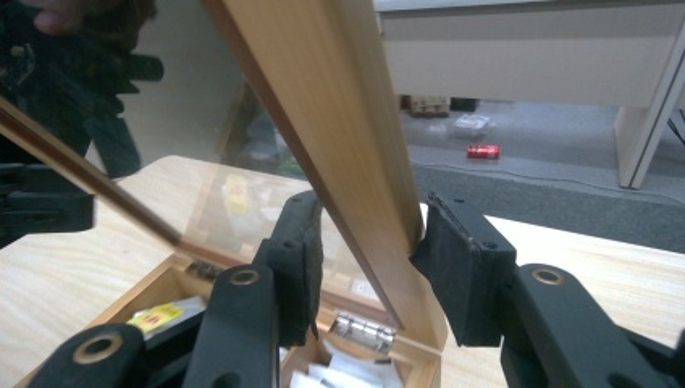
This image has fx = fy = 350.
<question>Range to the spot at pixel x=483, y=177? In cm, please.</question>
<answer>around 154.4 centimeters</answer>
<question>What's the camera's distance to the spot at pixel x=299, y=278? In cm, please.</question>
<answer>around 7.5 centimeters</answer>
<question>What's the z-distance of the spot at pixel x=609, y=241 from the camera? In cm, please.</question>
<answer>around 33.9 centimeters</answer>
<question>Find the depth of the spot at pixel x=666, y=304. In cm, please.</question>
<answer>around 27.9 centimeters</answer>
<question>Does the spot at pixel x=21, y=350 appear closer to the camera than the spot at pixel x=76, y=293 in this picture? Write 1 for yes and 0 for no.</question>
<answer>1</answer>
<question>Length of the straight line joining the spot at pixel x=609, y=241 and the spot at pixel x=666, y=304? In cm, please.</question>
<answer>around 7.3 centimeters</answer>
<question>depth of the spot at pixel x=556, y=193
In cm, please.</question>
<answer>around 139.1 centimeters</answer>
